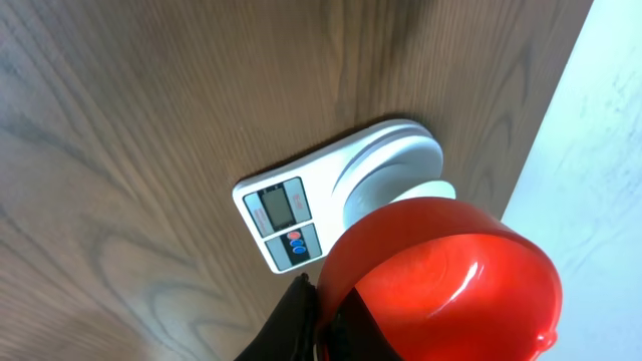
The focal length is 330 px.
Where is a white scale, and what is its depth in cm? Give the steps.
Pixel: (302, 202)
Edges: (250, 232), (442, 151)
Apparent span = √((442 − 250)² + (232 − 151)²) = 208 px
Physical span ≈ 21.4 cm
Distance from the camera = focal length × physical span / apparent span = 330 × 21.4 / 208 = 34.0 cm
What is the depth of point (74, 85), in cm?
18.9
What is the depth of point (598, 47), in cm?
38.9
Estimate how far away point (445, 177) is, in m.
0.46
